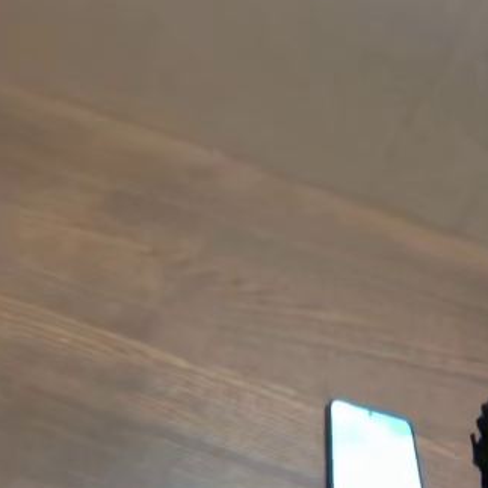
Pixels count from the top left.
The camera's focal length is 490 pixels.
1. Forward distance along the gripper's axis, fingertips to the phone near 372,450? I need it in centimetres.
about 20.6 cm
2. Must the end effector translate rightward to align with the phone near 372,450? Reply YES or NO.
YES
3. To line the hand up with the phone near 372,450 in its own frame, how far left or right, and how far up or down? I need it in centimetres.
12.5 cm right, then 24.2 cm down
